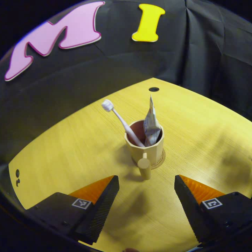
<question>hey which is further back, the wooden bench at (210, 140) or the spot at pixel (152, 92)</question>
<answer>spot at pixel (152, 92)</answer>
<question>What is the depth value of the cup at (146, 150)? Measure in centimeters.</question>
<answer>18.5</answer>
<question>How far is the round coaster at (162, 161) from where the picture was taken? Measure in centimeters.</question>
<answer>25.7</answer>
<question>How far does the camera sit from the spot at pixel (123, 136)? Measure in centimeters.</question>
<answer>34.1</answer>
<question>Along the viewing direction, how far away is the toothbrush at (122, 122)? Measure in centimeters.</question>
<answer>20.0</answer>
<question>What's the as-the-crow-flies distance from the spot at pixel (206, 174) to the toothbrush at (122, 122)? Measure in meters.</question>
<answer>0.245</answer>
